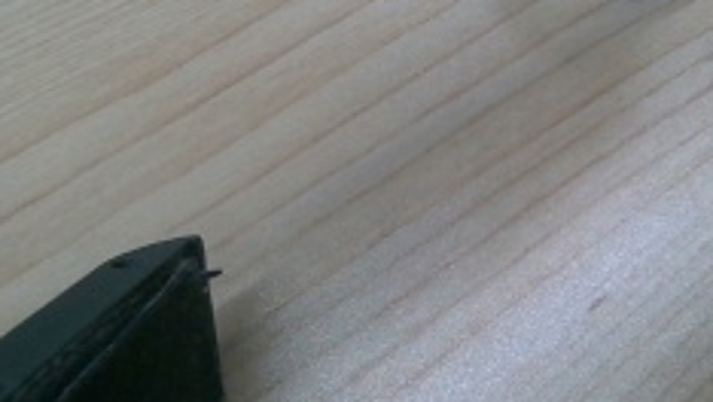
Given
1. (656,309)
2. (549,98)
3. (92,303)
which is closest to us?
(92,303)

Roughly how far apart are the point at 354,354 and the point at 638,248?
4.6cm

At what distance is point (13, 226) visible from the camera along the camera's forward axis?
11.6 centimetres

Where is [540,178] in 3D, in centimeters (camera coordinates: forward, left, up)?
(10.6, -3.1, 0.4)

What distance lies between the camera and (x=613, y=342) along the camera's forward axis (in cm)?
9.1

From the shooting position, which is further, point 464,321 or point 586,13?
point 586,13

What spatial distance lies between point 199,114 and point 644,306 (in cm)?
8.2

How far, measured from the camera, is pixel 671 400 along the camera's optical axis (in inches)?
3.38

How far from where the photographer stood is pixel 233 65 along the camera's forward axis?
12.7cm

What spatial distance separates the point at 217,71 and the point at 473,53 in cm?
4.7

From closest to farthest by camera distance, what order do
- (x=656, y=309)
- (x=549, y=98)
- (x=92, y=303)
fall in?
(x=92, y=303) → (x=656, y=309) → (x=549, y=98)

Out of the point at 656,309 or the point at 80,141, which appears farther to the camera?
the point at 80,141

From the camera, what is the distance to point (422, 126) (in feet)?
0.38

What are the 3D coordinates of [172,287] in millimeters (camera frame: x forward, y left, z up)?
(78, 20, -10)

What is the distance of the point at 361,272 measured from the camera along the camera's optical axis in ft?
0.34

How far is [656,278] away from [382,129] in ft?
0.17

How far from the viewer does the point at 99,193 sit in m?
0.12

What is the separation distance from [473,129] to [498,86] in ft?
0.03

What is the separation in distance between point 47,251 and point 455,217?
0.07 meters

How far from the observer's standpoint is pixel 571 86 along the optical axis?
11.4 centimetres

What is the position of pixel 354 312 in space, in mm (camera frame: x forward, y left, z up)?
(100, 0, -17)

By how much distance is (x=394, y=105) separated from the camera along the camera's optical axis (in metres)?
0.12

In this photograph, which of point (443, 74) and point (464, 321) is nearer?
point (464, 321)
